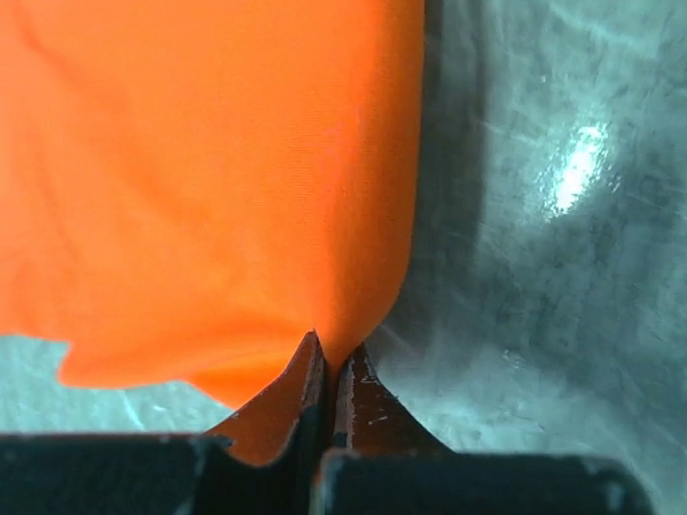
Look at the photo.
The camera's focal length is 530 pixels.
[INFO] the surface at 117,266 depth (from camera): 23.0 centimetres
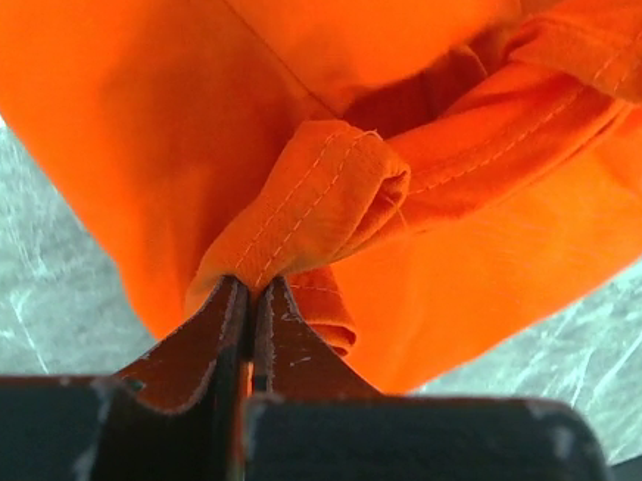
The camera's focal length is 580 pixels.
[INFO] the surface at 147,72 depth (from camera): 16.0 centimetres
